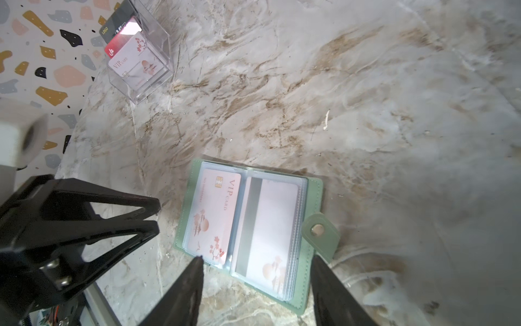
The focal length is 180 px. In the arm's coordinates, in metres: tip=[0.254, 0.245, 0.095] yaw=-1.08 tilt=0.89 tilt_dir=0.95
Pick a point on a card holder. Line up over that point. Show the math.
Card holder: pixel (247, 239)
Where the gripper would land: (296, 247)
Gap right in the image: about -0.047 m
Gap up in the image: about 0.005 m
Image right, in the arm's axes = (cos(yaw), sin(yaw)) = (cos(-1.08), sin(-1.08)) = (0.471, -0.882)
Image up, in the arm's axes = (-sin(yaw), cos(yaw)) = (0.882, 0.471)
Move = gap right * image right + gap up * image up = -0.047 * (0.471, -0.882) + 0.005 * (0.882, 0.471) = (-0.018, 0.044) m
Goal = tip + move = (0.254, 0.245) + (-0.018, 0.044) = (0.236, 0.289) m
Distance to move = sqrt((-0.018)^2 + 0.044^2) = 0.048 m
Already lined up (within 0.02 m)? 0.048 >= 0.02, so no
